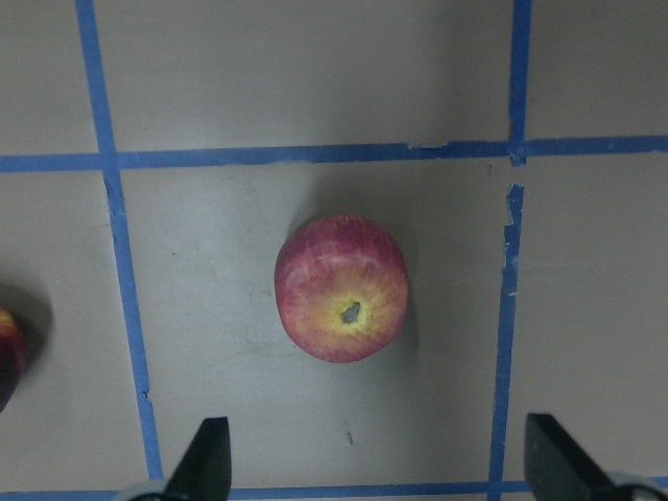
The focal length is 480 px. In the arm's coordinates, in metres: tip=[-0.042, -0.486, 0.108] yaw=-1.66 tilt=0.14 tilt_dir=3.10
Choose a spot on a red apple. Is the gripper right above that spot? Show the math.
Red apple: pixel (339, 276)
Spot straight below the gripper: (361, 323)
Gap right in the image ≈ -0.010 m
Gap up in the image ≈ 0.026 m
Image right, in the arm's axes = (cos(yaw), sin(yaw)) = (cos(-1.66), sin(-1.66)) = (-0.089, -0.996)
Image up, in the arm's axes = (-sin(yaw), cos(yaw)) = (0.996, -0.089)
Move = gap right × image right + gap up × image up = -0.010 × (-0.089, -0.996) + 0.026 × (0.996, -0.089) = (0.027, 0.008) m
Target = tip + move = (-0.042, -0.486) + (0.027, 0.008) = (-0.015, -0.478) m
Distance to move = √(0.027² + 0.008²) = 0.028 m
Lined up (within 0.02 m)? 0.028 ≥ 0.02, so no
